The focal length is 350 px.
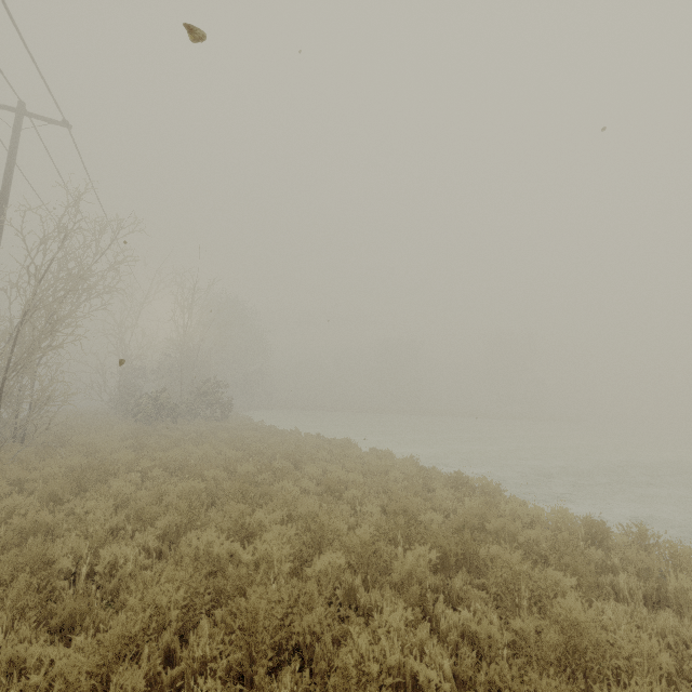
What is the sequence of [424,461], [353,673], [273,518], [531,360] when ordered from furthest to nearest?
1. [531,360]
2. [424,461]
3. [273,518]
4. [353,673]

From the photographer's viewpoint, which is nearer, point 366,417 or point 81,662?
point 81,662

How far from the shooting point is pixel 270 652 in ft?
11.2

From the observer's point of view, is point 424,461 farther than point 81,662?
Yes

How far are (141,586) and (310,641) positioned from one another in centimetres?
183

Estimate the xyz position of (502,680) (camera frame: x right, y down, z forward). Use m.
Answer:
(1.38, 2.95, 3.05)

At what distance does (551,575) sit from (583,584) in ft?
1.57

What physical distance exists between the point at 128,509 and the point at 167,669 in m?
4.37

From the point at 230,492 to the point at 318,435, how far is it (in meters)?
9.79

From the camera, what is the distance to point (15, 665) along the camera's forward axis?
3053mm

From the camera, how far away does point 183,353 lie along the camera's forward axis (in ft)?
85.9

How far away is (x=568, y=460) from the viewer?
1769 cm

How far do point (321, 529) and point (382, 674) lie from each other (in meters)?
2.73

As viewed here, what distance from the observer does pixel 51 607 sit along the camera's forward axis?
12.9 ft

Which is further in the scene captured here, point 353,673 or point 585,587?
point 585,587

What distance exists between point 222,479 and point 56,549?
4.25 meters

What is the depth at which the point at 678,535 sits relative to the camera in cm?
789

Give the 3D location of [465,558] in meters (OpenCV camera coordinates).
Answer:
(1.82, 3.23, 5.27)

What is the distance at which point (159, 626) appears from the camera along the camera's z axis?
3611 millimetres

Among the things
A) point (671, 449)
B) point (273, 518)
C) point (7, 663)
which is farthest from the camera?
point (671, 449)

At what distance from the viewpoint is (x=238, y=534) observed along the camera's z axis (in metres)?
5.71
